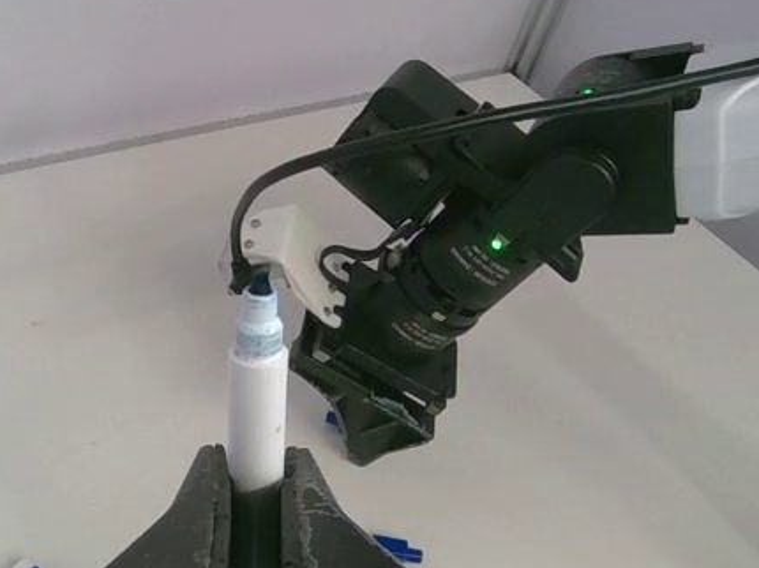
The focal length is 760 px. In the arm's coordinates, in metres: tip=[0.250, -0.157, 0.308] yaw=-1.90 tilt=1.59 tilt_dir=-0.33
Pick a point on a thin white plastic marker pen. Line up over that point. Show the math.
Thin white plastic marker pen: pixel (256, 357)
Where the gripper would land: below the image
Offset right in the image: about -0.006 m
Offset up in the image: about -0.010 m (measured in the arm's xy plane; from this camera angle, the point appears above the landing spot)
Image right, in the arm's axes = (cos(yaw), sin(yaw)) = (cos(-1.90), sin(-1.90)) = (-0.323, -0.946)
Image up, in the arm's axes = (-sin(yaw), cos(yaw)) = (0.946, -0.323)
Move = offset right * image right + offset up * image up = -0.006 * (-0.323, -0.946) + (-0.010) * (0.946, -0.323) = (-0.008, 0.009) m
Target = tip + move = (0.250, -0.157) + (-0.008, 0.009) = (0.242, -0.148) m
Length of the move = sqrt((-0.008)^2 + 0.009^2) = 0.012 m
Already lined up (within 0.02 m)? 0.012 < 0.02, so yes
